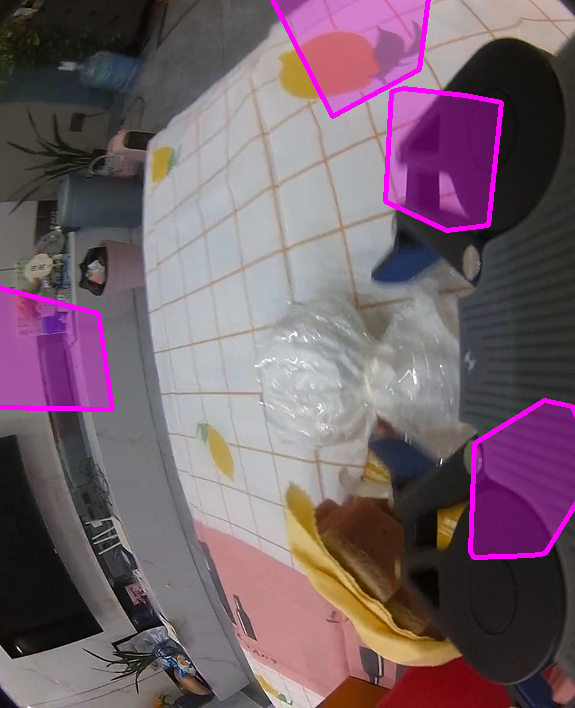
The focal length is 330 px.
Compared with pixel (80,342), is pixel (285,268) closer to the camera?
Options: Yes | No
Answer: Yes
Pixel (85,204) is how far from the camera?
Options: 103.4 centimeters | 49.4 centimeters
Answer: 103.4 centimeters
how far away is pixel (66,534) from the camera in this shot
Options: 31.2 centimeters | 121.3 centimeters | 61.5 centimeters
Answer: 121.3 centimeters
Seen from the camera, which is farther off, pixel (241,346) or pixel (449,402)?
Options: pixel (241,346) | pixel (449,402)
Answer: pixel (241,346)
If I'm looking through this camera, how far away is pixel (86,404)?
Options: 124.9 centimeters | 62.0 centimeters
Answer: 124.9 centimeters
